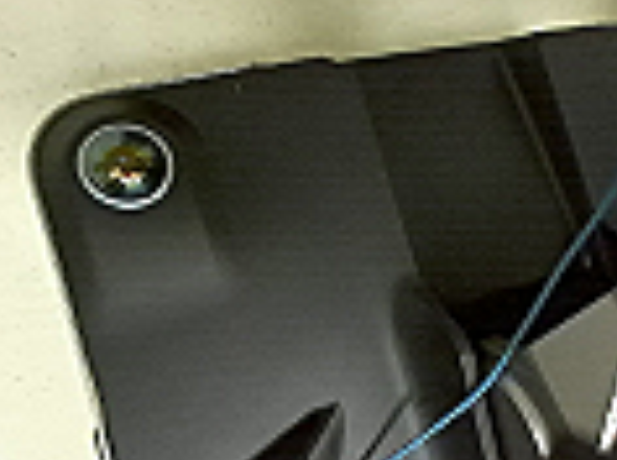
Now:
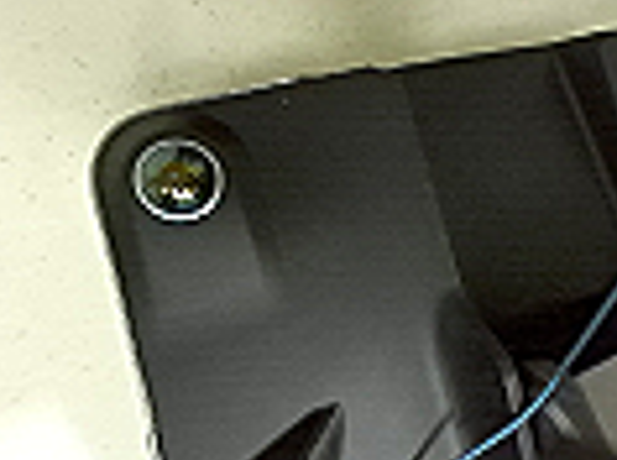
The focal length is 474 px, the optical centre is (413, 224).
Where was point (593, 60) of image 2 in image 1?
[535, 56]
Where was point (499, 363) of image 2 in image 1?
[457, 343]
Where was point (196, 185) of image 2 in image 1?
[143, 170]
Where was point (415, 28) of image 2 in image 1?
[364, 27]
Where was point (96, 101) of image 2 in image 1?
[27, 94]
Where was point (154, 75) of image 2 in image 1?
[91, 68]
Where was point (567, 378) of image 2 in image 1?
[519, 350]
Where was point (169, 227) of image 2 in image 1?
[115, 212]
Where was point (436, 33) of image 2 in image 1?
[385, 32]
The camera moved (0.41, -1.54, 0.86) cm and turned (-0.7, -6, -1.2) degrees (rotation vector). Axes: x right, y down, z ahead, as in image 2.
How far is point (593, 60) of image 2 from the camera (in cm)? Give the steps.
Same point in image 1: (535, 56)
Lens distortion: small
With the camera's turn undone = (535, 56) rotated by (0.7, 6, 1.2) degrees = (594, 47)
Disparity in y = 47 - 60 = -13 px
Pixels from centre = 47 - 224 = -177 px
Depth = (focal length * move down - pixels from centre * move ahead) / disparity = (474 * (-1.54) - (-177) * 0.86) / (-13) = (-729.96 - (-152.22)) / (-13) = -577.74 / (-13) = 44.4 cm
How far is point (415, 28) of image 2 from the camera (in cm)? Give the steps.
Same point in image 1: (364, 27)
Lens distortion: small
With the camera's turn undone = (364, 27) rotated by (0.7, 6, 1.2) degrees = (418, 21)
Disparity in y = 21 - 28 = -7 px, too small to triangulate
Depth: about 67.1 cm
